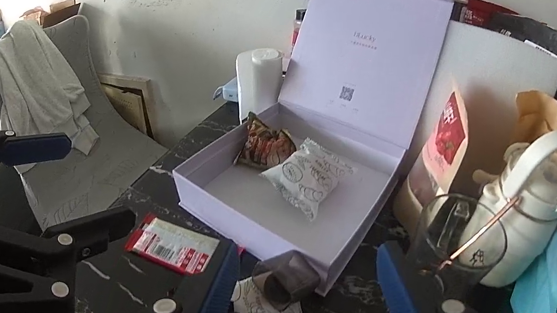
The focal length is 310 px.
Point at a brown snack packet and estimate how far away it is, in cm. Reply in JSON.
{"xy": [268, 147], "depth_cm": 42.8}
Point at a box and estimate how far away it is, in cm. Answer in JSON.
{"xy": [363, 63], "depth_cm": 43.3}
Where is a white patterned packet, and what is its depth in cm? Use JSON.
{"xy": [307, 177], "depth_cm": 38.5}
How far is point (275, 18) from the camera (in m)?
0.660
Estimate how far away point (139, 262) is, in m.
0.316
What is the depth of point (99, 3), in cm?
79.9
